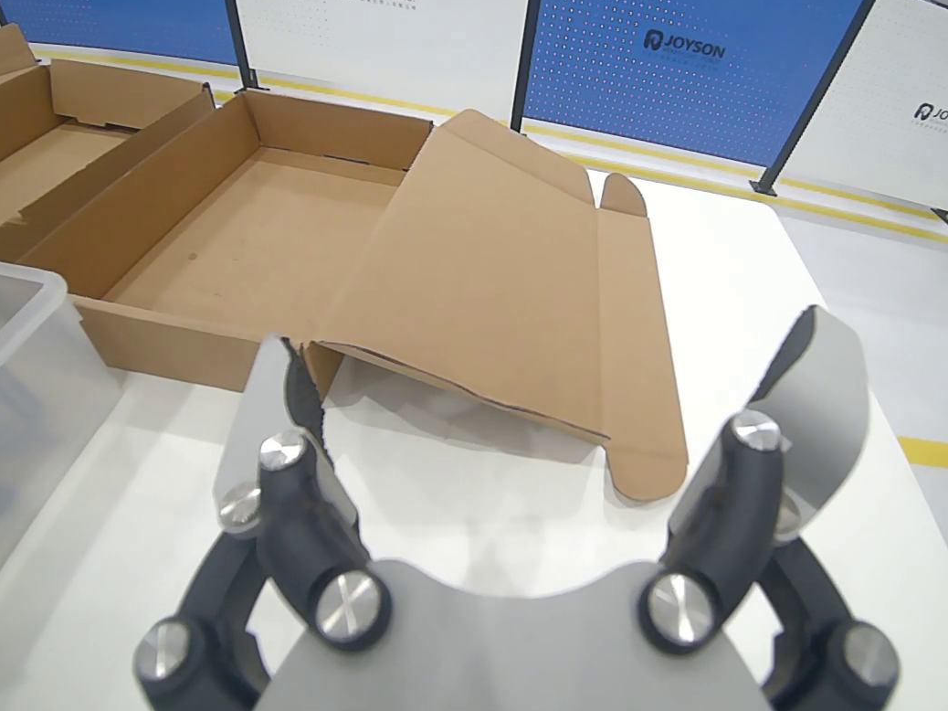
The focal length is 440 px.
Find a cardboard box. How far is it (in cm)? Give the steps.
Pixel: (477, 272)
Opposite edges: (105, 190), (665, 333)
Size in the image = √((665 - 105)² + (333 - 190)²) = 578 px
Real size ≈ 48.1 cm
Depth = focal length × real size / size in the image = 440 × 48.1 / 578 = 36.6 cm
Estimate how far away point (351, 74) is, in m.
2.32
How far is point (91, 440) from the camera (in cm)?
25.4
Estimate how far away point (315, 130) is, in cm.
48.5
